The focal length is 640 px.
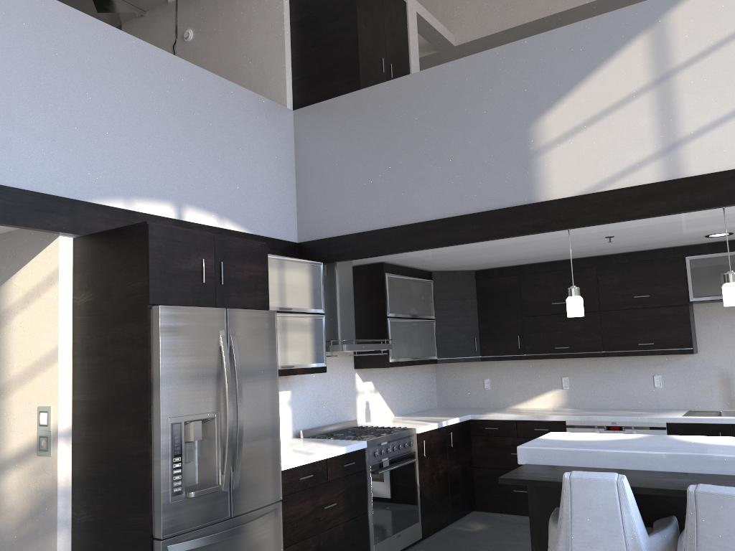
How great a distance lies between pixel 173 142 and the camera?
4095mm

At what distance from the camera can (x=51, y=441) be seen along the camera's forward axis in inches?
130

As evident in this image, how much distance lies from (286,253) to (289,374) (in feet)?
3.40

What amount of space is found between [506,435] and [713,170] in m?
3.06

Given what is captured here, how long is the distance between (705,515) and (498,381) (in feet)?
13.7

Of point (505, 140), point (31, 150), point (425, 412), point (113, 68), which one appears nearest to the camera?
point (31, 150)

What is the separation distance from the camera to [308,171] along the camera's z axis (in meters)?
5.07

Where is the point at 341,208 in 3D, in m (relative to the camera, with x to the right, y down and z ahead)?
(-0.20, -0.59, 4.87)

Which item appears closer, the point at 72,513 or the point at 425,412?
the point at 72,513

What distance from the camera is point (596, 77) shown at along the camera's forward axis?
12.8 feet

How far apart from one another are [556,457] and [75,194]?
2932 millimetres

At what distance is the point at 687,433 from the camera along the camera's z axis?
4970mm

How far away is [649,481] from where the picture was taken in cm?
282

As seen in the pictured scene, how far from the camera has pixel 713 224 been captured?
4479mm

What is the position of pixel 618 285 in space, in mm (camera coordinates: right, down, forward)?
(2223, 5, 5640)

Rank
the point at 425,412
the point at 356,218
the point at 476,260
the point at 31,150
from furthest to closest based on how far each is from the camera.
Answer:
the point at 425,412 → the point at 476,260 → the point at 356,218 → the point at 31,150

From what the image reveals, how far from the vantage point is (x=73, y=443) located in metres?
3.32

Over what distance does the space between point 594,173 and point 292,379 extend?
8.57ft

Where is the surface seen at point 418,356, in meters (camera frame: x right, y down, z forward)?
(0.47, 0.66, 5.88)

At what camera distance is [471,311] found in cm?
633

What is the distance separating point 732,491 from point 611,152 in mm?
2159

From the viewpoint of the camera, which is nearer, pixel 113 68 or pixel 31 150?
pixel 31 150

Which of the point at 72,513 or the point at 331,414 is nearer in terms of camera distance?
the point at 72,513
